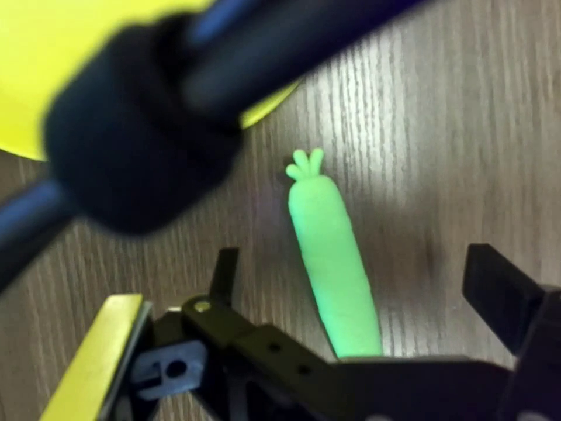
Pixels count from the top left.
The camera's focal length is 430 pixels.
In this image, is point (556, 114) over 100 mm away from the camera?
yes
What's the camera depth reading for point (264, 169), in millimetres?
171 mm from the camera.
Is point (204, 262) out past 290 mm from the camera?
no
